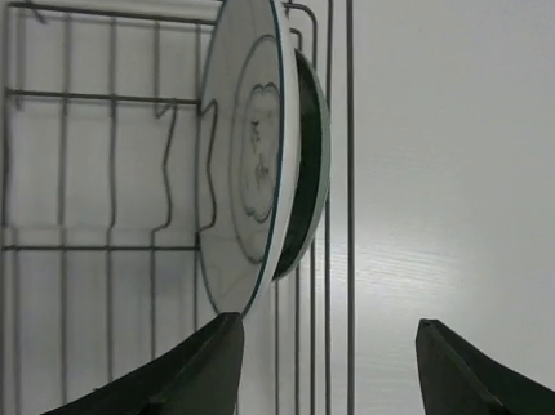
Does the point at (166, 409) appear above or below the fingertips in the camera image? Below.
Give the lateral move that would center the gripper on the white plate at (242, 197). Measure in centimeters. Left 5.2 centimetres.
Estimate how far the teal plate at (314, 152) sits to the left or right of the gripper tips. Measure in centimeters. Left 0.7 centimetres.
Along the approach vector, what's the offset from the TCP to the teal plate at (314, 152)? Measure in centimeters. Roughly 13.9 centimetres.
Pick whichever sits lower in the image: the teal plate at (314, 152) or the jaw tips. The jaw tips.
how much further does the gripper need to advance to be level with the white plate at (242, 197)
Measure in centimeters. Roughly 14.8 centimetres.
